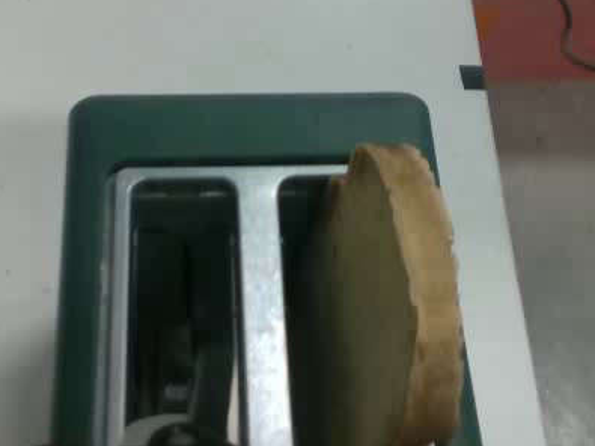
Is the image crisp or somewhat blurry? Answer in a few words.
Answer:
Somewhat blurry
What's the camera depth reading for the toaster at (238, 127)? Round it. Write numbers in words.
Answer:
Thirty-one centimetres
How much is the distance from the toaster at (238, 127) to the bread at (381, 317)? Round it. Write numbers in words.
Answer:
Ten centimetres
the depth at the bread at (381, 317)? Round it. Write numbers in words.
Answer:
Twenty-five centimetres
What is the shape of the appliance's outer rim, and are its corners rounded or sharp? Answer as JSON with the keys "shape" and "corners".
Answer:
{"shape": "rectangle", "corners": "rounded"}
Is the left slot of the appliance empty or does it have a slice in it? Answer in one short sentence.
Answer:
The left slot has no slice in it.
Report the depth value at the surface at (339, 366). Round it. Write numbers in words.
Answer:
Twenty-nine centimetres
